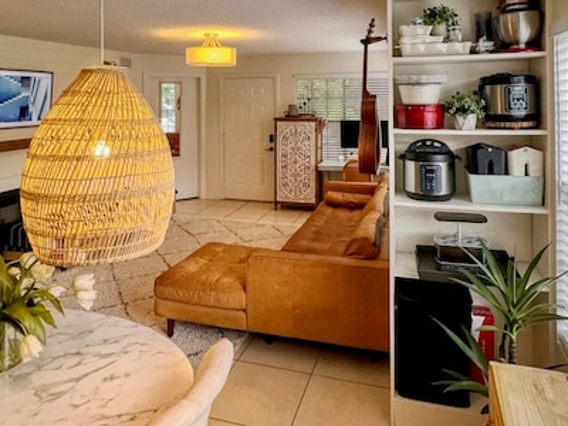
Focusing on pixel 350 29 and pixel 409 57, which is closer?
pixel 409 57

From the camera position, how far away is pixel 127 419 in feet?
4.22

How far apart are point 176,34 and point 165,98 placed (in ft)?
10.7

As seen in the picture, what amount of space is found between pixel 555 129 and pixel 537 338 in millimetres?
989

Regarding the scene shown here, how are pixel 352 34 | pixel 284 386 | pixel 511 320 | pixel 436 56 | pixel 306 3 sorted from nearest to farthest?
pixel 511 320, pixel 436 56, pixel 284 386, pixel 306 3, pixel 352 34

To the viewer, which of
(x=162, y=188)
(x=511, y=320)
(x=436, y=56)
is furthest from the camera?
(x=436, y=56)

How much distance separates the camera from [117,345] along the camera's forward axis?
1.71 m

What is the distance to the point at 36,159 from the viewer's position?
1.39 m

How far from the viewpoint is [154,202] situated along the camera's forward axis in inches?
58.7

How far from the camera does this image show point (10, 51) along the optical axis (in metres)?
4.74

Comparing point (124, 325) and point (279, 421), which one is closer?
point (124, 325)

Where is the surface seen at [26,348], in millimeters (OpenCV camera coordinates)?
(-766, 405, 1426)

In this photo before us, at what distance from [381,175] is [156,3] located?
345cm

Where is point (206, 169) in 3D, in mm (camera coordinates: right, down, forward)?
(-1276, -693, 8162)

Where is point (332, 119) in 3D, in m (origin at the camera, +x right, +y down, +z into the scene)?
(0.76, -1.41, 7.65)

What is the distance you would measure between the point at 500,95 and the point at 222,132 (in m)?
6.18

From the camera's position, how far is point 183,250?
5.40 m

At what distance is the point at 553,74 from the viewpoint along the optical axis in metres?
2.13

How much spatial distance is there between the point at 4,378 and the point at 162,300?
6.17 feet

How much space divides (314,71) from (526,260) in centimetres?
566

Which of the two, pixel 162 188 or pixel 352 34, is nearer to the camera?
pixel 162 188

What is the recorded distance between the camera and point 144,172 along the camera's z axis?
4.77 feet

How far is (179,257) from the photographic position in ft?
16.9
